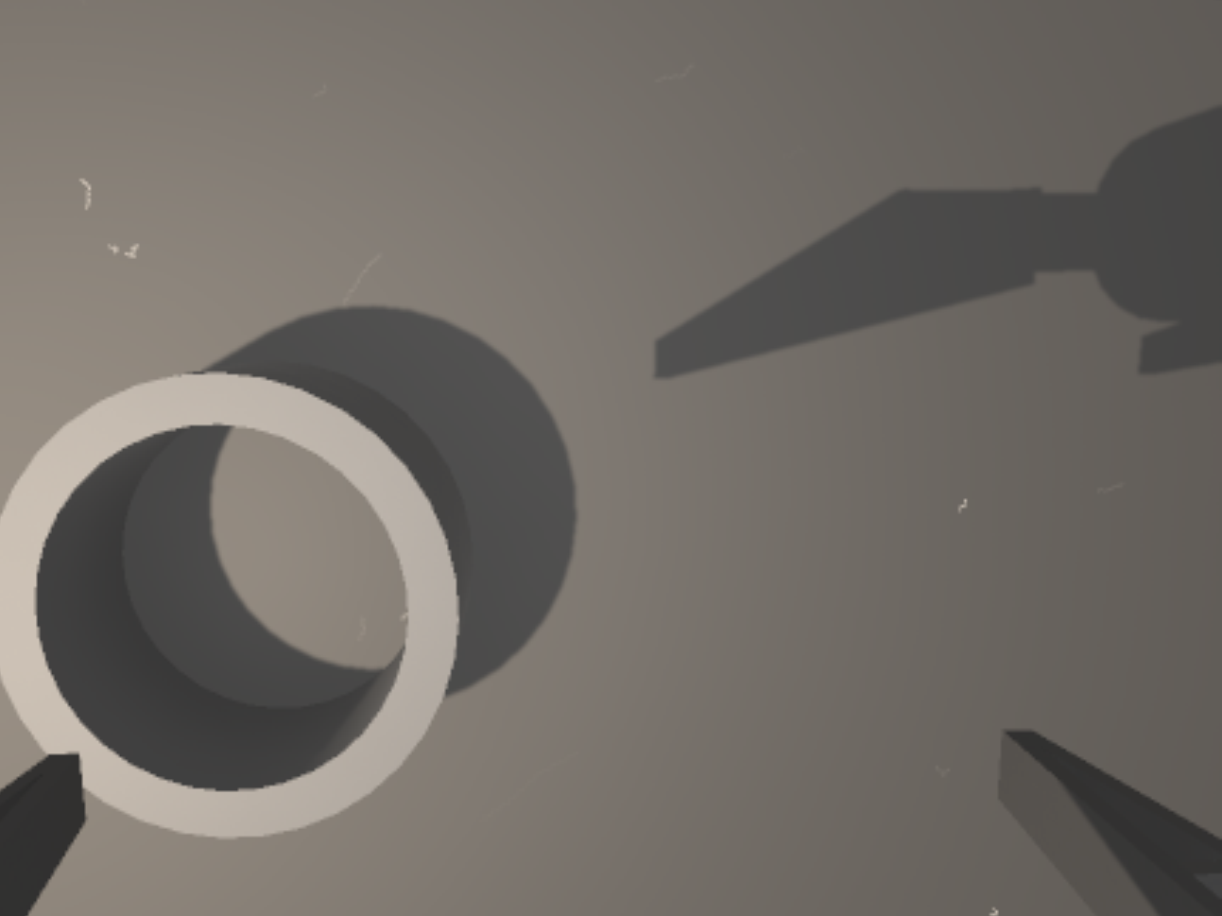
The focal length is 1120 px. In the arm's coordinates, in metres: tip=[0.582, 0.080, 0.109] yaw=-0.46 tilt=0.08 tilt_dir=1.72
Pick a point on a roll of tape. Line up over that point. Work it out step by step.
Roll of tape: at (123, 676)
Spot straight below the gripper: (540, 519)
Error right in the picture ≈ -0.096 m
Error up in the picture ≈ -0.030 m
Picture right, in the arm's axes = (cos(yaw), sin(yaw)) = (cos(-0.46), sin(-0.46)) = (0.896, -0.444)
Picture up, in the arm's axes = (-sin(yaw), cos(yaw)) = (0.444, 0.896)
Move = error right × picture right + error up × picture up = -0.096 × (0.896, -0.444) + (-0.030) × (0.444, 0.896) = (-0.099, 0.016) m
Goal = tip + move = (0.582, 0.080) + (-0.099, 0.016) = (0.483, 0.096) m
Distance to move = √((-0.099)² + 0.016²) = 0.100 m
Lined up to begin with (within 0.02 m)? 0.100 ≥ 0.02, so no
